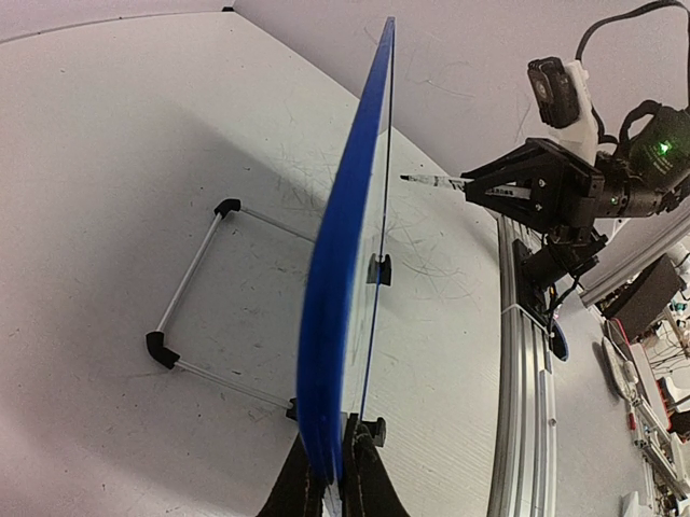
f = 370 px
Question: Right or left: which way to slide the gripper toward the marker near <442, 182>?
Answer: right

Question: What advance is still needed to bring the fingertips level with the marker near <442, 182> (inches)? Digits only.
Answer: 8.7

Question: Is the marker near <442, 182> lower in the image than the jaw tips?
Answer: no

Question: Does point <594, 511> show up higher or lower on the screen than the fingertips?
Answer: lower

